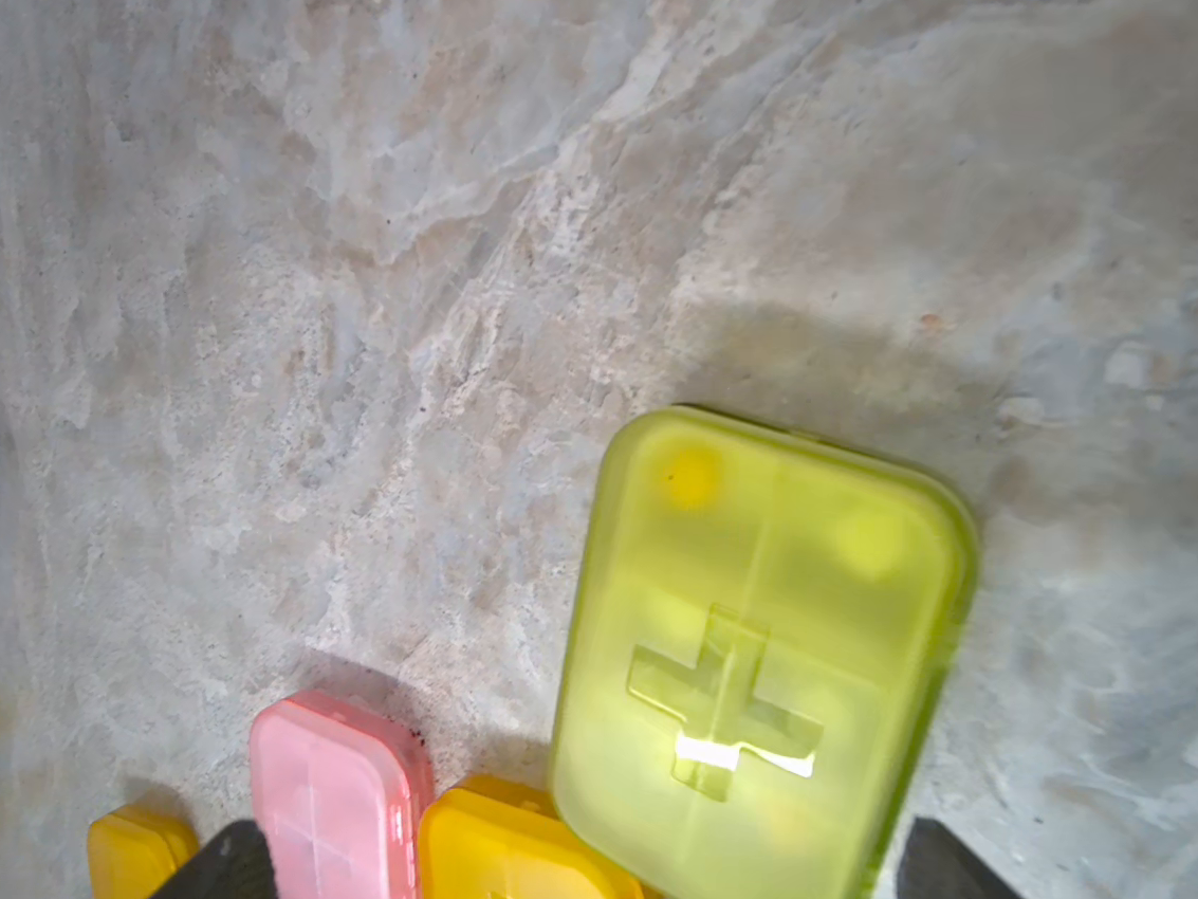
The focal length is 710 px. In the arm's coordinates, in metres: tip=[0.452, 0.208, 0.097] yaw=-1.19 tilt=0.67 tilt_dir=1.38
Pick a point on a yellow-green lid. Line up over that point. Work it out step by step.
Yellow-green lid: at (776, 558)
Spot straight below the gripper: (741, 680)
Error right in the picture ≈ 0.007 m
Error up in the picture ≈ 0.024 m
Picture right, in the arm's axes = (cos(yaw), sin(yaw)) = (cos(-1.19), sin(-1.19)) = (0.372, -0.928)
Picture up, in the arm's axes = (-sin(yaw), cos(yaw)) = (0.928, 0.372)
Move = error right * picture right + error up * picture up = 0.007 * (0.372, -0.928) + 0.024 * (0.928, 0.372) = (0.025, 0.002) m
Target = tip + move = (0.452, 0.208) + (0.025, 0.002) = (0.477, 0.210) m
Distance to move = sqrt(0.025^2 + 0.002^2) = 0.025 m
Lined up to begin with (within 0.02 m)? 0.025 >= 0.02, so no
